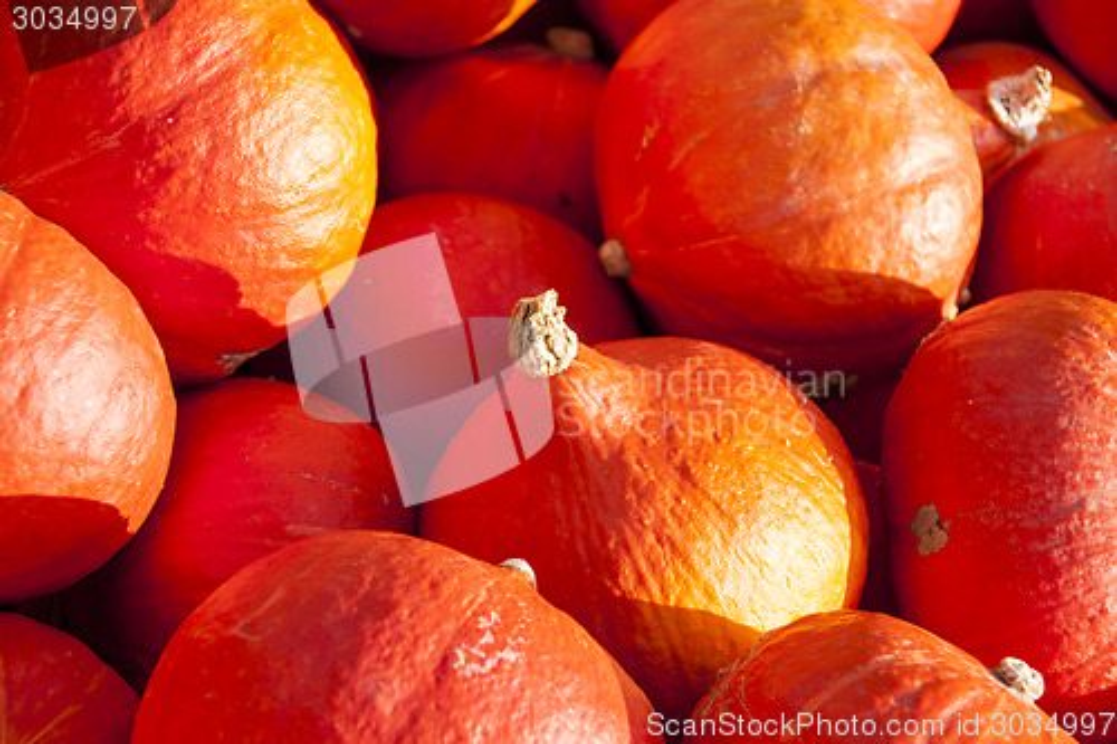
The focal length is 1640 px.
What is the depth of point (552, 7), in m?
0.91
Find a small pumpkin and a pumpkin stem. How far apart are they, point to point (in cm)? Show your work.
Small pumpkin: pixel (383, 655), depth ≈ 50.8 cm
Pumpkin stem: pixel (541, 336), depth ≈ 61.0 cm
Gap in the image plane ≈ 11.2 cm
Depth gap = 61.0 - 50.8 = 10.2 cm
Total distance = √(gap in the image plane² + depth gap²) = √(11.2² + 10.2²) = 15.1 cm
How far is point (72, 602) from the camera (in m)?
0.67
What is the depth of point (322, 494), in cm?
65.8
